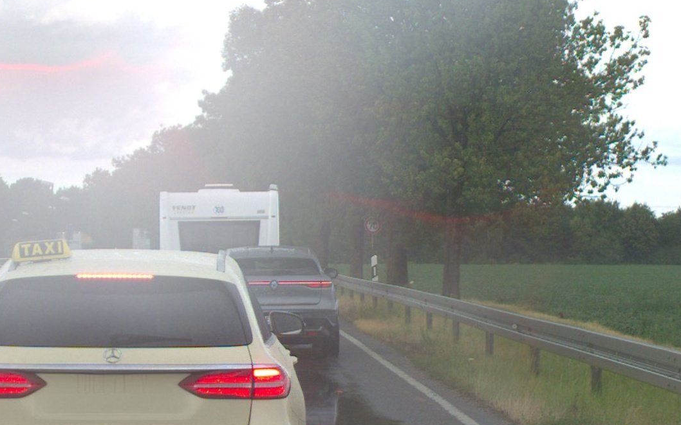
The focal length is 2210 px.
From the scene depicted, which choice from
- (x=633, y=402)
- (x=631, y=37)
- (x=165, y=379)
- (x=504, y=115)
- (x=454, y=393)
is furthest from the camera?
(x=631, y=37)

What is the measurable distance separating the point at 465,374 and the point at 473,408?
402cm

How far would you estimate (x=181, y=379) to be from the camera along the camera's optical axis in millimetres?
9892

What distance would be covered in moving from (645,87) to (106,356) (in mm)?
52663

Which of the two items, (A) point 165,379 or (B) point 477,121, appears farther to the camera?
(B) point 477,121

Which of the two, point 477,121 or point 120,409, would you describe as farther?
point 477,121

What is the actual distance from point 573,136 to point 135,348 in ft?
163

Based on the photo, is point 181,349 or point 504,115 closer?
point 181,349

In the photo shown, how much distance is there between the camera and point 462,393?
2235 cm

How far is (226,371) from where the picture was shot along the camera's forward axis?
32.6ft

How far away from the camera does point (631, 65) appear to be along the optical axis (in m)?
59.8

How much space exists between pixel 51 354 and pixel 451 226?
222 ft

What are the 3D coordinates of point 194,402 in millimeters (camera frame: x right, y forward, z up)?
(-656, 9916, -853)

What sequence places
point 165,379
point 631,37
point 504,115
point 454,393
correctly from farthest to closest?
point 631,37 → point 504,115 → point 454,393 → point 165,379

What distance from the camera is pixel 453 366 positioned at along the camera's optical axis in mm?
25611

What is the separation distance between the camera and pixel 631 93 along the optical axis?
196 ft

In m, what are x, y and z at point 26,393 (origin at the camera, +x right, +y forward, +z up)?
(-1.41, 9.82, -0.80)

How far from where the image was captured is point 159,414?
9896 mm

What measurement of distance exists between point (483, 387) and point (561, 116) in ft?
154

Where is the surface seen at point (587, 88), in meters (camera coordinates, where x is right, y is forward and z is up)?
(6.96, 62.53, 3.48)

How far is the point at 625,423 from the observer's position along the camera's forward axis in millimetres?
16956

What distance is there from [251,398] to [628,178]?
5325 centimetres

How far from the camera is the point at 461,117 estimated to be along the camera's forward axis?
227ft
